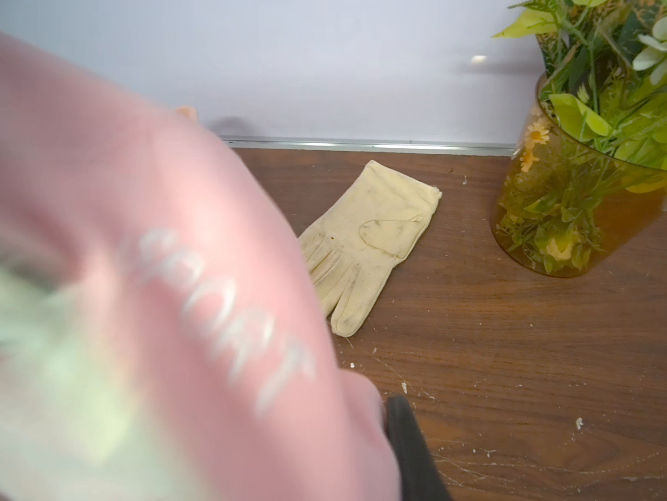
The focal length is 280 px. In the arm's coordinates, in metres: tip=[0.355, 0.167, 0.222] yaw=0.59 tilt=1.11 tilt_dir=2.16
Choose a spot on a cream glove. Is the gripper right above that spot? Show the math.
Cream glove: at (364, 235)
Going straight down, the gripper lands at: (369, 411)
Offset right in the image ~ -0.007 m
Offset up in the image ~ 0.226 m
Image right, in the arm's axes = (cos(yaw), sin(yaw)) = (cos(0.59), sin(0.59)) = (0.831, 0.556)
Image up, in the arm's axes = (-sin(yaw), cos(yaw)) = (-0.556, 0.831)
Move = offset right * image right + offset up * image up = -0.007 * (0.831, 0.556) + 0.226 * (-0.556, 0.831) = (-0.131, 0.184) m
New position = tip + move = (0.355, 0.167) + (-0.131, 0.184) = (0.224, 0.351) m
Distance to move = sqrt((-0.131)**2 + 0.184**2) = 0.226 m
Lined up (within 0.02 m)? 0.226 >= 0.02, so no
